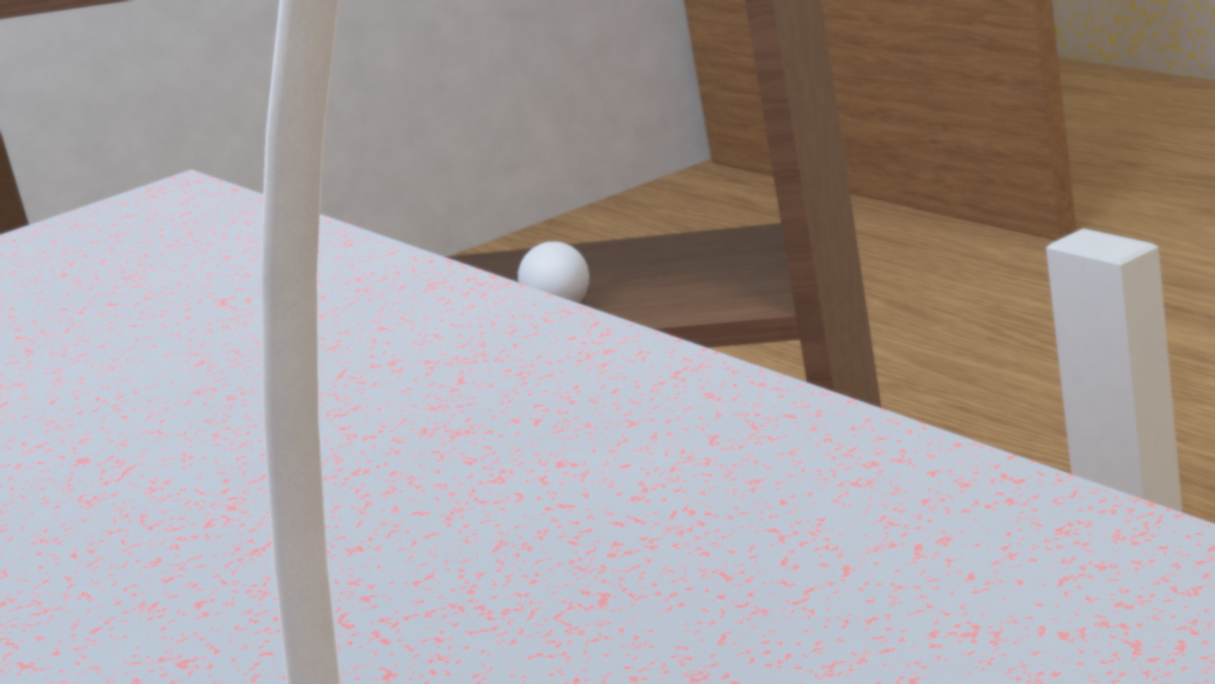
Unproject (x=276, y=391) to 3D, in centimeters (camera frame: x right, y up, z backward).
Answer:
(-4.8, -0.7, -29.9)

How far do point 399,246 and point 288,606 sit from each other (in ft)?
2.035

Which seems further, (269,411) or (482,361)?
(482,361)

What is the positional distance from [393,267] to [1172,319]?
6.441ft

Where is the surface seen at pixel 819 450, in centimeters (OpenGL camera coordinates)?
(6.7, -3.4, -64.8)

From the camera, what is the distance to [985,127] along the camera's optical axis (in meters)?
3.049

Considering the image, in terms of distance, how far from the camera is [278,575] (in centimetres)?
30.9

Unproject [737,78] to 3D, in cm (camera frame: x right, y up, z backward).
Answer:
(22.3, 45.2, -352.4)

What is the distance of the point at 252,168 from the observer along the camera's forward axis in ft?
10.653

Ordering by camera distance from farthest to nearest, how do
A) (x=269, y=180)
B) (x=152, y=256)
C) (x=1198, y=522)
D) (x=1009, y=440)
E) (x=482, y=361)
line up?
(x=1009, y=440) → (x=152, y=256) → (x=482, y=361) → (x=1198, y=522) → (x=269, y=180)

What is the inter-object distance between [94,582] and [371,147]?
8.959 ft

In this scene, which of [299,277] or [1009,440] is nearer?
[299,277]

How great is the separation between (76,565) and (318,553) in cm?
38.7

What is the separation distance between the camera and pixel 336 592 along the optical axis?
0.619 m

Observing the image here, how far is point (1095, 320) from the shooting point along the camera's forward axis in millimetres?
1976

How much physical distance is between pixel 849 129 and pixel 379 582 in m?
2.770

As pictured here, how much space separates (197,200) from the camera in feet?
3.464

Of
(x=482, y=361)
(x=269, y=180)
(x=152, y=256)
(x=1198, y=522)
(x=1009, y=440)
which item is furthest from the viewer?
(x=1009, y=440)

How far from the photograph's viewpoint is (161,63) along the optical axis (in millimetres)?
3131

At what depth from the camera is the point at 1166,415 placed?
6.577ft

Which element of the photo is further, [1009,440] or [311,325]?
[1009,440]

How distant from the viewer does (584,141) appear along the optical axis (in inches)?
140.22

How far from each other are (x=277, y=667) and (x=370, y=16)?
2.797 m
